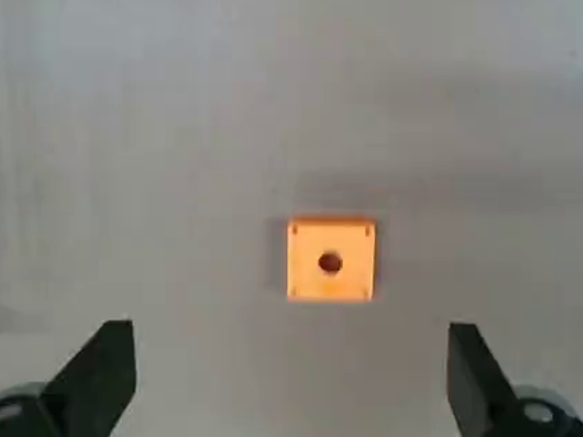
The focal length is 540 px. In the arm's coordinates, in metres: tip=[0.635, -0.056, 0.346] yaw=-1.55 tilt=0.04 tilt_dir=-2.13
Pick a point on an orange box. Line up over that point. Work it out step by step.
Orange box: pixel (331, 251)
Spot straight below the gripper: (306, 154)
Gap right in the image ≈ 0.020 m
Gap up in the image ≈ -0.084 m
Image right, in the arm's axes = (cos(yaw), sin(yaw)) = (cos(-1.55), sin(-1.55)) = (0.021, -1.000)
Image up, in the arm's axes = (-sin(yaw), cos(yaw)) = (1.000, 0.021)
Move = gap right × image right + gap up × image up = 0.020 × (0.021, -1.000) + (-0.084) × (1.000, 0.021) = (-0.084, -0.022) m
Goal = tip + move = (0.635, -0.056) + (-0.084, -0.022) = (0.551, -0.078) m
Distance to move = √((-0.084)² + (-0.022)²) = 0.087 m
Lined up before moving (within 0.02 m)? 0.087 ≥ 0.02, so no
